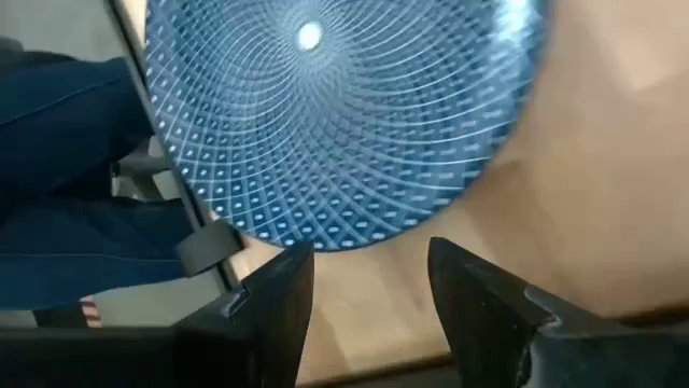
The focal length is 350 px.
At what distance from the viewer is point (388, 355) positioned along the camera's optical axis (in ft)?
0.638

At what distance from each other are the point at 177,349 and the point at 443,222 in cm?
15.4

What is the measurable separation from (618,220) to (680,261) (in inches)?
1.00

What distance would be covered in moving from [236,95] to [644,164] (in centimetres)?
20.3

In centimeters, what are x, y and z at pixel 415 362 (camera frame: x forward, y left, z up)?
(18.9, -3.9, -9.2)

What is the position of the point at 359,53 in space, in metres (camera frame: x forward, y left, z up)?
(0.174, -0.008, 0.070)

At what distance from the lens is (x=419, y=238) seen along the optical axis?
180 mm

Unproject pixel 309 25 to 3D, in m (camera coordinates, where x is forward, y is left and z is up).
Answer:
(0.188, 0.019, 0.091)

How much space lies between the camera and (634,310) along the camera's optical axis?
0.472 feet

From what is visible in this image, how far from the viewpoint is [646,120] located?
13.5cm

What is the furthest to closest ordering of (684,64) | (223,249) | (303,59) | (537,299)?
1. (223,249)
2. (303,59)
3. (684,64)
4. (537,299)

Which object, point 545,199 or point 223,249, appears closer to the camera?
point 545,199

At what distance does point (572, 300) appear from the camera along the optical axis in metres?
0.153

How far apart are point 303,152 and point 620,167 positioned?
0.475 ft

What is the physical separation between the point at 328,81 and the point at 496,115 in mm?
87

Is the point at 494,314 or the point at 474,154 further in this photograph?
the point at 474,154

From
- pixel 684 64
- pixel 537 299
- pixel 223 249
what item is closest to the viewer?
pixel 537 299

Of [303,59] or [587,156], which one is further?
[303,59]

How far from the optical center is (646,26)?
132 mm

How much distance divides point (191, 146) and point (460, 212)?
162 millimetres

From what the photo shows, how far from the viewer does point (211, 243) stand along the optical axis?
0.761 feet

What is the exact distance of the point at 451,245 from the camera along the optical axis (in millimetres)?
91

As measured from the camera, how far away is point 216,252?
231mm
